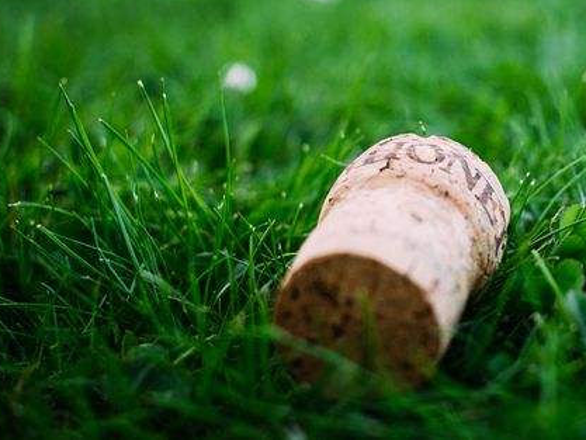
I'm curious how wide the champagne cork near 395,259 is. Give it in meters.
Around 0.029 m
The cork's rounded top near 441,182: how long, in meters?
Around 0.030 m
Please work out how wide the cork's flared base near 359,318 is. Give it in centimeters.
Around 2.8 cm
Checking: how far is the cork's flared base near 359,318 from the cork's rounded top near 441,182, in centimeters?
Around 3.1 cm
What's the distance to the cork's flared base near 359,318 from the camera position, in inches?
Around 6.4 in
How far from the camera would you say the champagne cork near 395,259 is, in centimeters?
Around 16.2 cm
